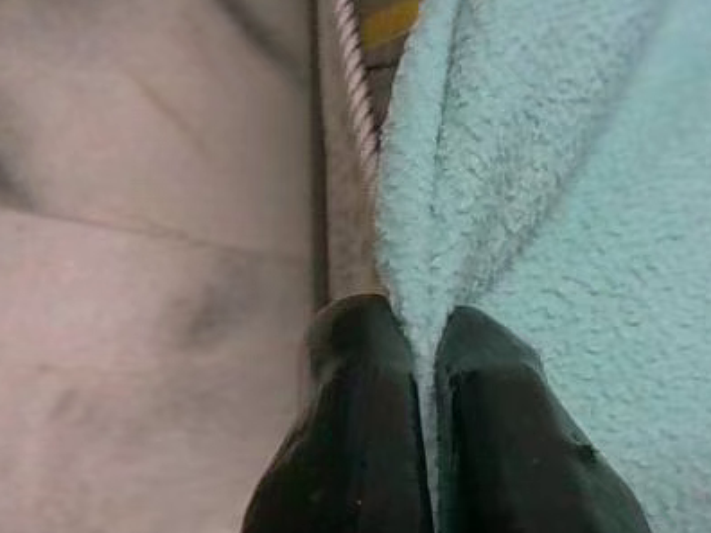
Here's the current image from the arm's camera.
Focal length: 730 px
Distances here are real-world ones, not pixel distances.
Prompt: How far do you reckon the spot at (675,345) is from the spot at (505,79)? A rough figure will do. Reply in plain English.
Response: Measured in 3D, the distance from the spot at (675,345) to the spot at (505,79) is 2 in.

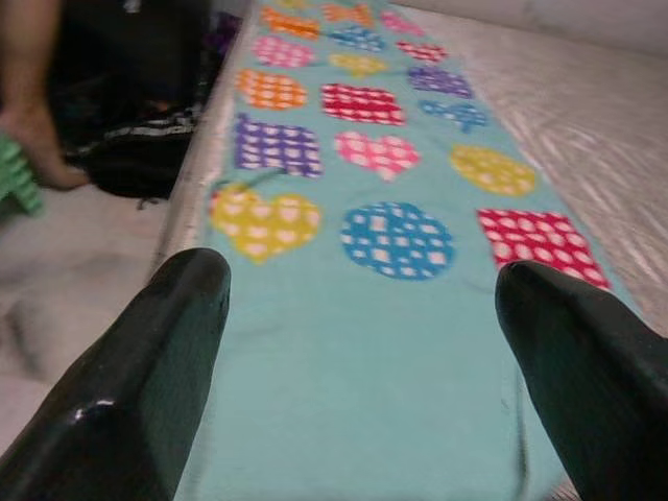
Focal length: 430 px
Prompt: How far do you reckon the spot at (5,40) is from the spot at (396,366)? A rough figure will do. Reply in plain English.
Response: Measured in 3D, the distance from the spot at (5,40) to the spot at (396,366) is 38 in.

